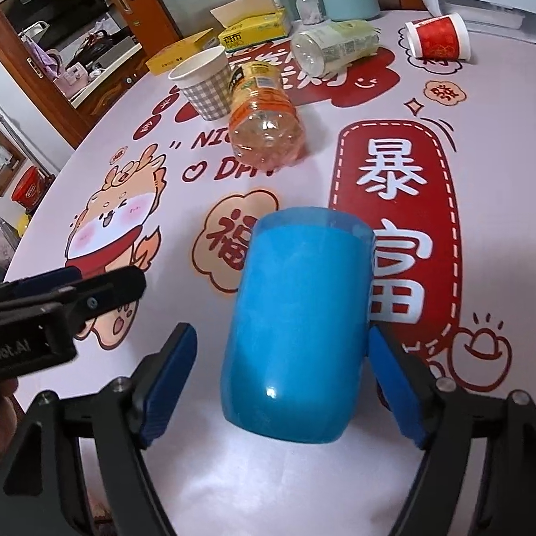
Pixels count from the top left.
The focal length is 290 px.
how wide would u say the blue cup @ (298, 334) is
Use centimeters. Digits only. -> 6.2
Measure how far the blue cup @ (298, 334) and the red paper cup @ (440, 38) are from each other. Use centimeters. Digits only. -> 37.4
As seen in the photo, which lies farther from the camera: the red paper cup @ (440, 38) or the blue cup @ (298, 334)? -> red paper cup
